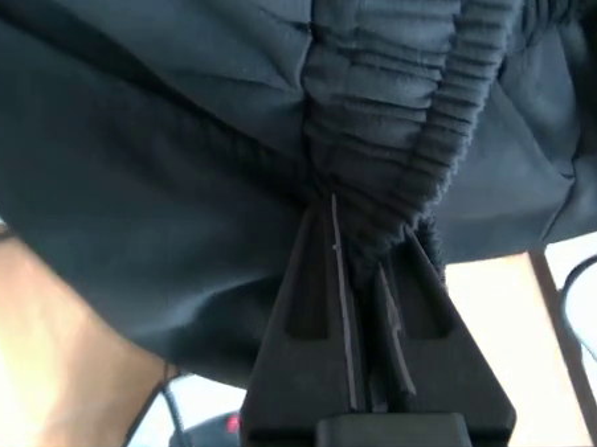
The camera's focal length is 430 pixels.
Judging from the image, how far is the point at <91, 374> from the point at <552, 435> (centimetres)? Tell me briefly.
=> Looks like 146.3 cm.
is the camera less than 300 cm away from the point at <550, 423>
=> yes
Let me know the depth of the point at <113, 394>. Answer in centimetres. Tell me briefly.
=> 113.4 cm, roughly.
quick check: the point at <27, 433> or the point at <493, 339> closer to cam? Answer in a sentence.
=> The point at <27, 433> is closer to the camera.
